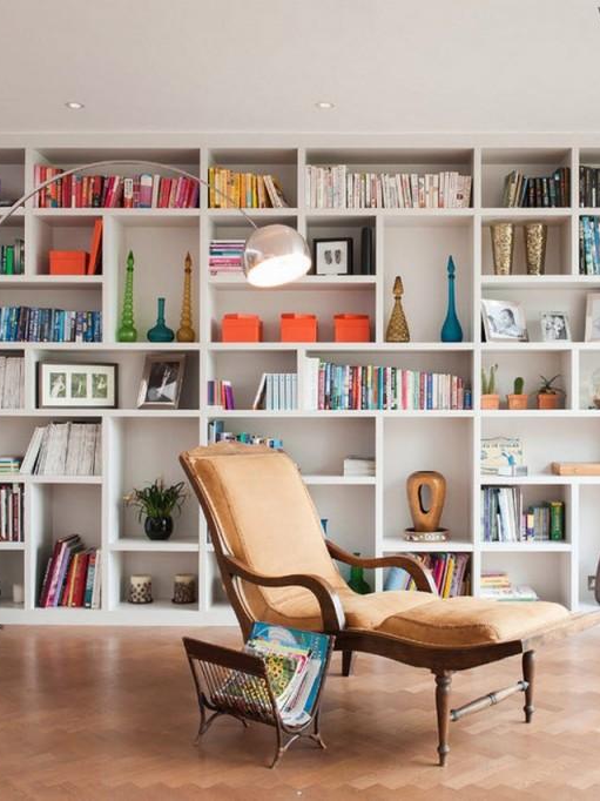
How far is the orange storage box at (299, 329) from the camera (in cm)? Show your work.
Edge pixels: (279, 327), (318, 327)
Actual size ~ 20.9 cm
Size in pixels = 318 - 279 = 39 px
Focal length ~ 930 px
Distance = focal length * actual size / size in pixels = 930 * 20.9 / 39 = 498.4 cm
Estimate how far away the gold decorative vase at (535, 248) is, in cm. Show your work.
Edge pixels: (535, 221), (535, 275)
Actual size ~ 29.5 cm
Size in pixels = 275 - 221 = 54 px
Distance = focal length * actual size / size in pixels = 930 * 29.5 / 54 = 508.1 cm
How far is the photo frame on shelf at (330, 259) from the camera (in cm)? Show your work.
Edge pixels: (313, 256), (352, 256)
Actual size ~ 21.8 cm
Size in pixels = 352 - 313 = 39 px
Distance = focal length * actual size / size in pixels = 930 * 21.8 / 39 = 519.8 cm
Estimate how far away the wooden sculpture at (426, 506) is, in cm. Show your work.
Edge pixels: (426, 470), (426, 541)
Actual size ~ 38.4 cm
Size in pixels = 541 - 470 = 71 px
Distance = focal length * actual size / size in pixels = 930 * 38.4 / 71 = 503.0 cm
